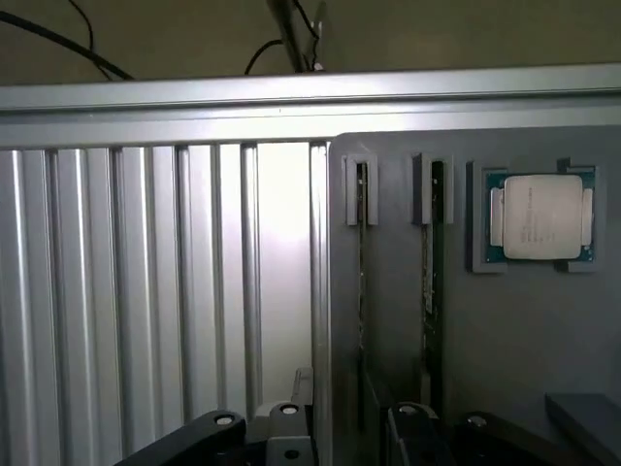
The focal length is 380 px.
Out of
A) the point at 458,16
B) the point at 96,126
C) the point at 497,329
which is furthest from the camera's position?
the point at 458,16

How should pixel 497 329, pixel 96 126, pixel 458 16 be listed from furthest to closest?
pixel 458 16, pixel 96 126, pixel 497 329

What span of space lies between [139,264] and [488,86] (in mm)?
226

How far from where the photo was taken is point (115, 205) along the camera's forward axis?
233 mm

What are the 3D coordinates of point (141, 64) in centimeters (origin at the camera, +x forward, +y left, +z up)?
(109.7, 48.8, 50.2)

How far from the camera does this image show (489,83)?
0.21m

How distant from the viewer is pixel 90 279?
0.23 m

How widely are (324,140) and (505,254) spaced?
114 mm

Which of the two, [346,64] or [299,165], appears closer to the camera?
[299,165]

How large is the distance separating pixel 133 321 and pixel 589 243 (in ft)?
0.84

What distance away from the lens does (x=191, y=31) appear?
1085mm

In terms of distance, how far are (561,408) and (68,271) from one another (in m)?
0.29

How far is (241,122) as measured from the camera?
22.1 centimetres

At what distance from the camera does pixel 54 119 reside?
0.753ft

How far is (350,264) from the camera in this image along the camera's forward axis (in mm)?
208

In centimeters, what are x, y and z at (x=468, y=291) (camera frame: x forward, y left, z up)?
(20.5, -8.5, -2.9)

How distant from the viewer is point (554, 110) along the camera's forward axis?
0.20 m

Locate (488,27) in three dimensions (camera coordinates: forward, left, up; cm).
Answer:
(102.2, -48.4, 56.8)

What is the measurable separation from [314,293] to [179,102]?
137mm

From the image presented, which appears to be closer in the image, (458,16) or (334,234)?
(334,234)

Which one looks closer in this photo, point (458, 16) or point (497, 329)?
point (497, 329)

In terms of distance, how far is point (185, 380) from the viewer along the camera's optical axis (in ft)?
0.77

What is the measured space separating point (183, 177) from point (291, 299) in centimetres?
9.8
